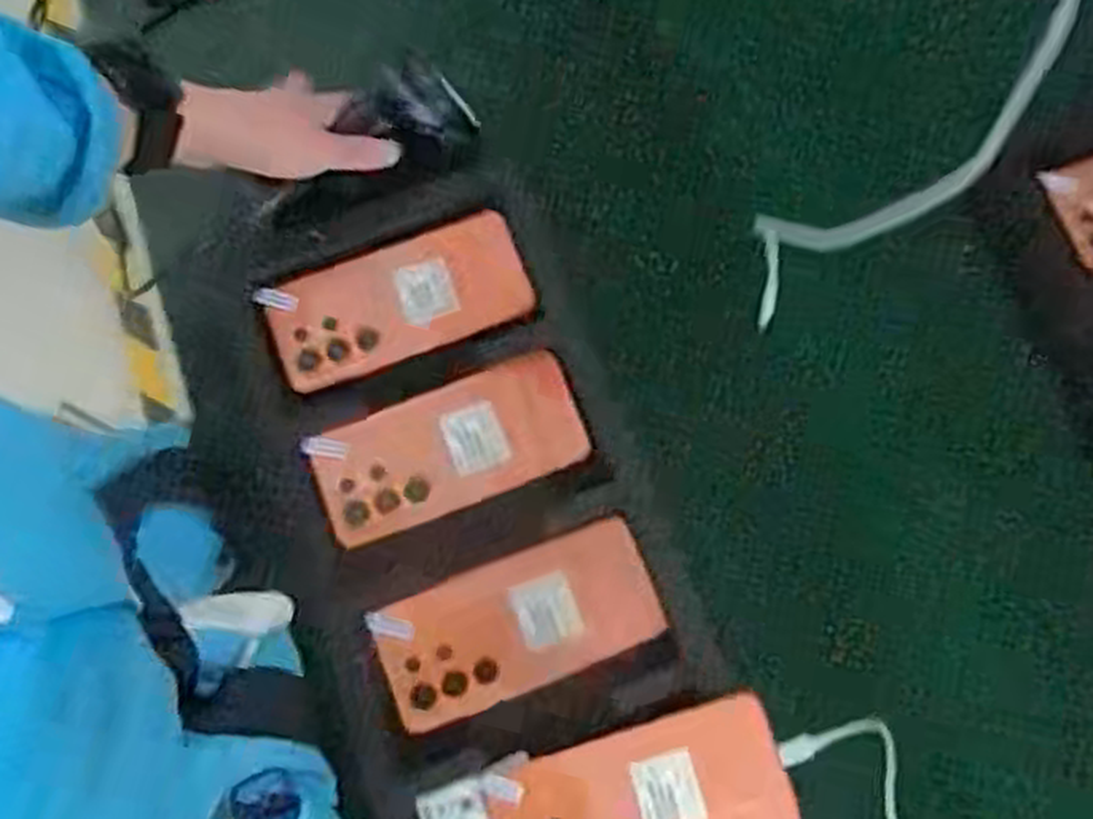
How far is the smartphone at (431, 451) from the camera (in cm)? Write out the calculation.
Opposite edges: (319, 497), (574, 399)
True size across the line of sight ≈ 17.4 cm
Size in pixels = √((574 − 319)² + (497 − 399)²) = 273 px
Focal length ≈ 990 px
Distance from the camera = focal length × true size ÷ size in pixels = 990 × 17.4 ÷ 273 = 63.1 cm
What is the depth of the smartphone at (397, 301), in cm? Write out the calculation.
Opposite edges: (275, 346), (521, 259)
True size across the line of sight ≈ 17.3 cm
Size in pixels = √((521 − 275)² + (346 − 259)²) = 261 px
Distance from the camera = focal length × true size ÷ size in pixels = 990 × 17.3 ÷ 261 = 65.6 cm
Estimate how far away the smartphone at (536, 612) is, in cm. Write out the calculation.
Opposite edges: (386, 678), (649, 571)
True size across the line of sight ≈ 17.2 cm
Size in pixels = √((649 − 386)² + (678 − 571)²) = 284 px
Distance from the camera = focal length × true size ÷ size in pixels = 990 × 17.2 ÷ 284 = 60.0 cm
